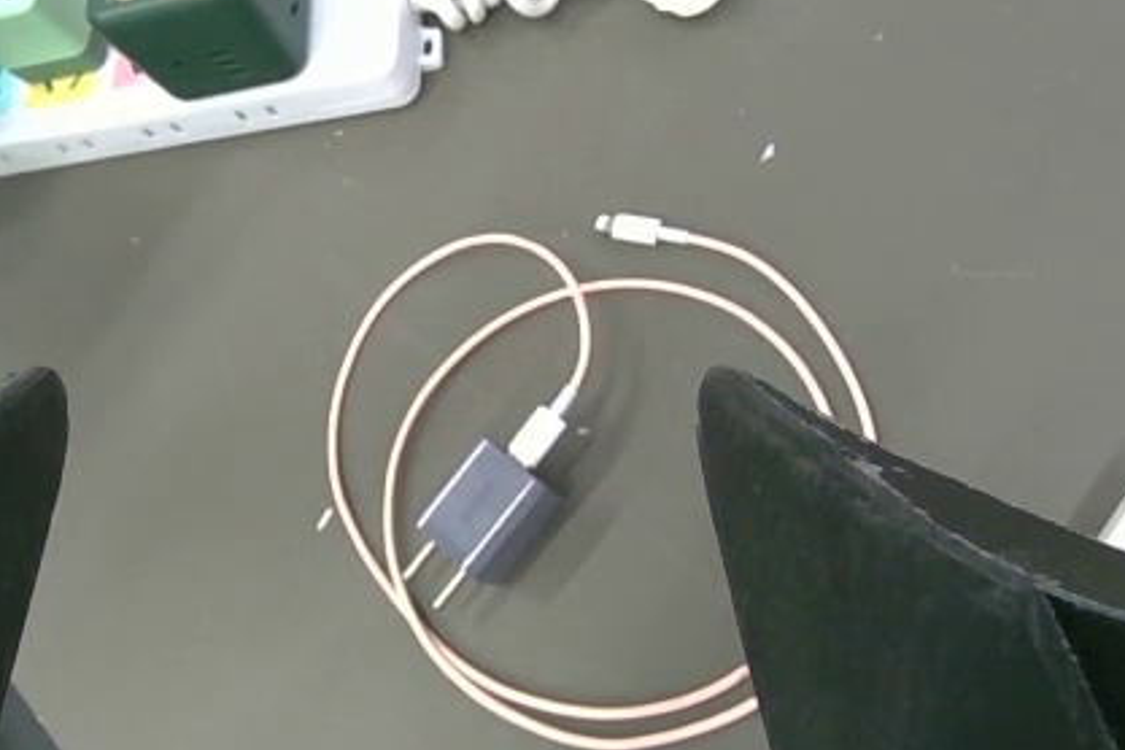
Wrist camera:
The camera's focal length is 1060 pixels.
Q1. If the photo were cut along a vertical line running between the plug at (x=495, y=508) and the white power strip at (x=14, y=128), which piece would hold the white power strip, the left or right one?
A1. Left.

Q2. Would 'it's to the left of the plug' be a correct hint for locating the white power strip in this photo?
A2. Yes.

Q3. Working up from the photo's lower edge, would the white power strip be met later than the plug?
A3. Yes.

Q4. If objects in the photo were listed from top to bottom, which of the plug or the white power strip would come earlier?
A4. The white power strip.

